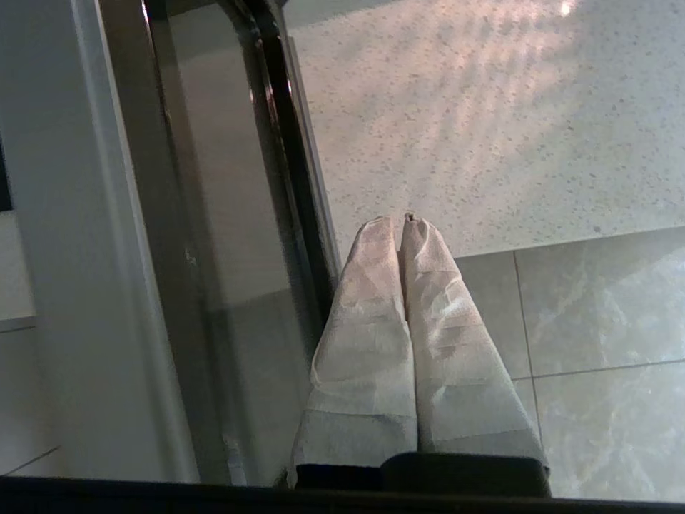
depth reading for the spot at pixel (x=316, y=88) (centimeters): 38.5
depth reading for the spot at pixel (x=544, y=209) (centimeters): 36.2
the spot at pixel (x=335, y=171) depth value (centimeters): 38.3
